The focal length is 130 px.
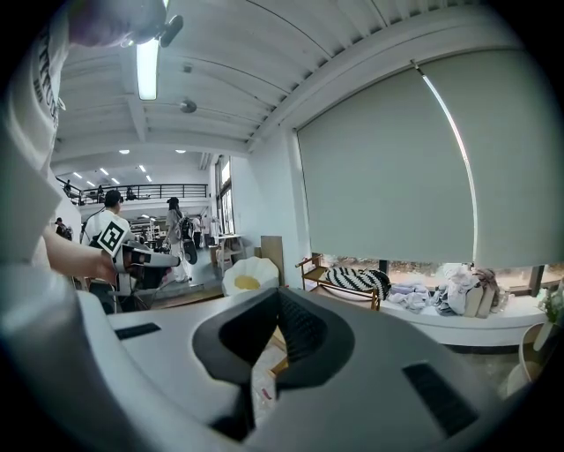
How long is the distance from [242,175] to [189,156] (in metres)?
5.654

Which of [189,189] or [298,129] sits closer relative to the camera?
[298,129]

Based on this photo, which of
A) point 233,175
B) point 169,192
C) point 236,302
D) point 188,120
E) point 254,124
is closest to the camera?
point 236,302

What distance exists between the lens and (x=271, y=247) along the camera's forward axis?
7.095 ft

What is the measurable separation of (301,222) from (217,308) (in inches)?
67.11

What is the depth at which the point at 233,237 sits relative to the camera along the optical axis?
2469 millimetres

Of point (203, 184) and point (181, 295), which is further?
point (203, 184)

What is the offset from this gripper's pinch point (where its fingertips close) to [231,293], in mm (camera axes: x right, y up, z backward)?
(-684, -944, -1558)

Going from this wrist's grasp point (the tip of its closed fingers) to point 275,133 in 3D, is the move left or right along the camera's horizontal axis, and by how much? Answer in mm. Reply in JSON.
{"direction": "left", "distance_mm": 79}

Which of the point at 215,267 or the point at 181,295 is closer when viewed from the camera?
the point at 181,295

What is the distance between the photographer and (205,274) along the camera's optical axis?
2455mm

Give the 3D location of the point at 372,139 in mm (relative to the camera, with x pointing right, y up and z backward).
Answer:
(887, 805, -1013)

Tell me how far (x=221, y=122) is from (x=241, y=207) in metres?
1.834

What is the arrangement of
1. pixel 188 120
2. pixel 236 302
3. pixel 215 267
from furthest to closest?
pixel 215 267 → pixel 188 120 → pixel 236 302

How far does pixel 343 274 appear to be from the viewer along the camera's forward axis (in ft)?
3.311

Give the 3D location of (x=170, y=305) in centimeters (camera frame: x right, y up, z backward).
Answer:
(-157.4, -118.3, -138.5)

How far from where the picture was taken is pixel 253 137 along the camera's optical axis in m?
2.231

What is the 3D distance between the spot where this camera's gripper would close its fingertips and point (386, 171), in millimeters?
1386

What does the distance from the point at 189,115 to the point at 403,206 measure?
2.861m

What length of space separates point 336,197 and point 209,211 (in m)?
6.991

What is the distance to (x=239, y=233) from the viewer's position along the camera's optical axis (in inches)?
132.18

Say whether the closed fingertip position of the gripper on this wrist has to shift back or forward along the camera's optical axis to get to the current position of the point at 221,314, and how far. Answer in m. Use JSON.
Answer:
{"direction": "back", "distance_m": 0.044}

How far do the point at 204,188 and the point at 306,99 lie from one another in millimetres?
7126

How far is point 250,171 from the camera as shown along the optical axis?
260.5 centimetres

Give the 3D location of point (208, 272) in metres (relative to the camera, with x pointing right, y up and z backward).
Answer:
(-1.586, -1.100, -2.604)

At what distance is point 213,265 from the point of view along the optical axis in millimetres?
3099

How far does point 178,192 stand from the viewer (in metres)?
5.896
